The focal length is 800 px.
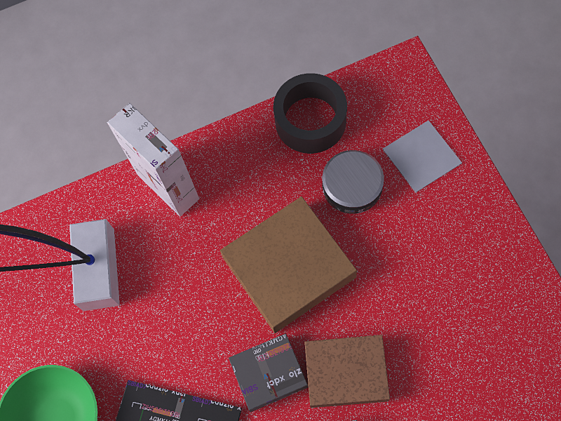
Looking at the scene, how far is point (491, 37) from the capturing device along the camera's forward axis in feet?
7.177

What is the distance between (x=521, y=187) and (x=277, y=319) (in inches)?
46.79

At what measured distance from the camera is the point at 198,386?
1057 mm

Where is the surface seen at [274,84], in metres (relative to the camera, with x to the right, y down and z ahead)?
(-0.016, -0.340, 2.174)

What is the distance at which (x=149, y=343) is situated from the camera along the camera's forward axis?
1.079 meters

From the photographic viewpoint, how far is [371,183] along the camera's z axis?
1.102 meters

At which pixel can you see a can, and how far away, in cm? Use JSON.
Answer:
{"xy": [353, 182], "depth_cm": 110.4}

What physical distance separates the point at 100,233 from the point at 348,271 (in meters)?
0.337

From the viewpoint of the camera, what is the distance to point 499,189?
112.7 cm

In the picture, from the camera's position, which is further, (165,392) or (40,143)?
(40,143)

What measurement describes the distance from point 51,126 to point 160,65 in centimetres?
33.9

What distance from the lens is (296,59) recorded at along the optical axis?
2.196 m

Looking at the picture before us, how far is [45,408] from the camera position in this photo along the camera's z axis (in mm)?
1053

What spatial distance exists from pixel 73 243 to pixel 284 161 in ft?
1.035

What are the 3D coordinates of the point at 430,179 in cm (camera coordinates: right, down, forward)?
(21.1, -4.3, 113.4)

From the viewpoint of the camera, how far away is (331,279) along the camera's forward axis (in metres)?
1.055

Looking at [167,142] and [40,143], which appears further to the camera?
[40,143]

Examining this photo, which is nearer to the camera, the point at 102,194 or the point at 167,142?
the point at 167,142
